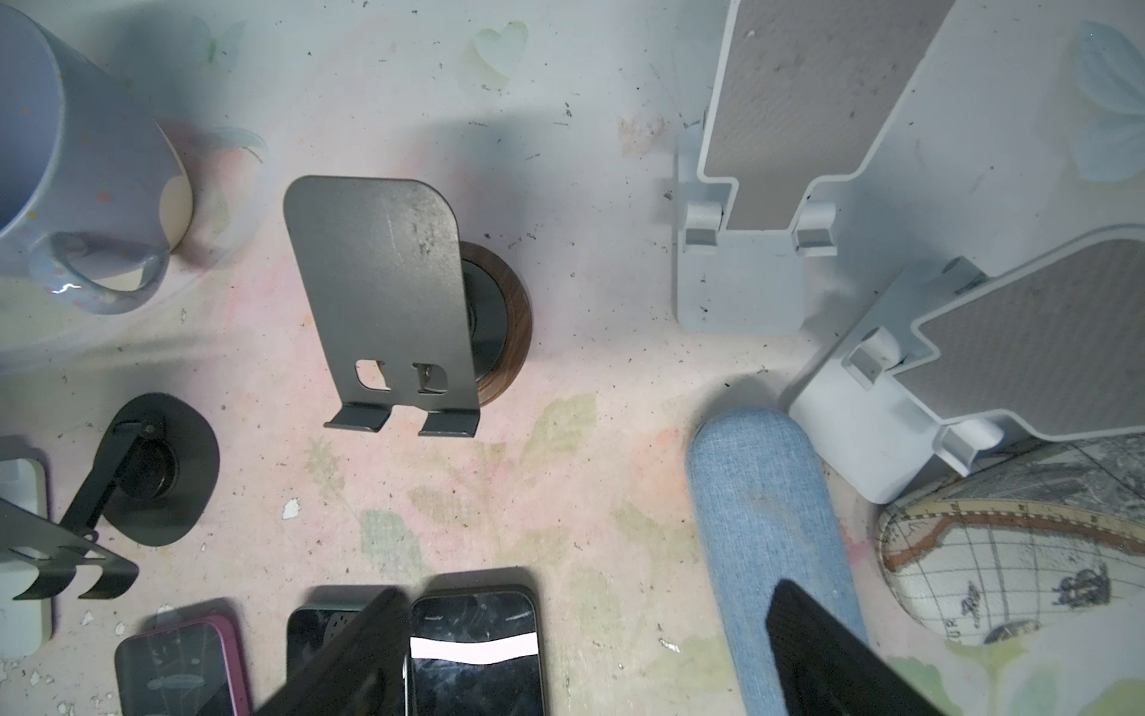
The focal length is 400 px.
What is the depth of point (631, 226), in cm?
23.2
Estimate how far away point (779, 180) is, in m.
0.167
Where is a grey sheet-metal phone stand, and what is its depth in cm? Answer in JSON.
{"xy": [371, 230], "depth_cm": 15.0}
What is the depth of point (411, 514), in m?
0.233
